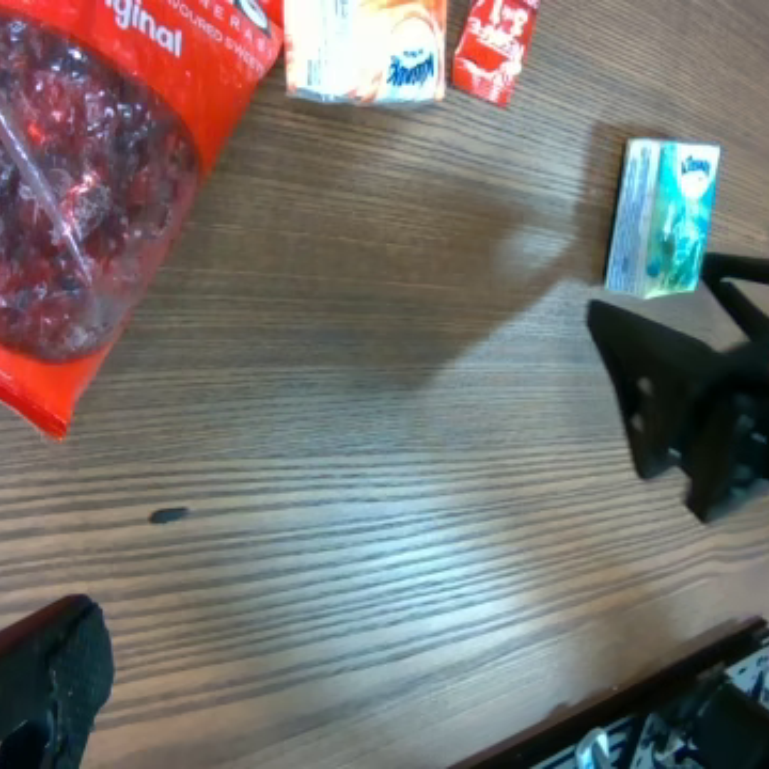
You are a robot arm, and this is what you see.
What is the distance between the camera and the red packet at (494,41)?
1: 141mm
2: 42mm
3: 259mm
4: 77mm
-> 3
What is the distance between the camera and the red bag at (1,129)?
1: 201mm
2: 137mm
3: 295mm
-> 2
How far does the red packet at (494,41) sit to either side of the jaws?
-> Right by 15mm
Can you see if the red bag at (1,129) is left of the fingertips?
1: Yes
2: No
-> 1
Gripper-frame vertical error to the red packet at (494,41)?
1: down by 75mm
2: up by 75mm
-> 2
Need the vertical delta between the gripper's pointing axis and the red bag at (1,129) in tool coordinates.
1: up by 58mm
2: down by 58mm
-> 1
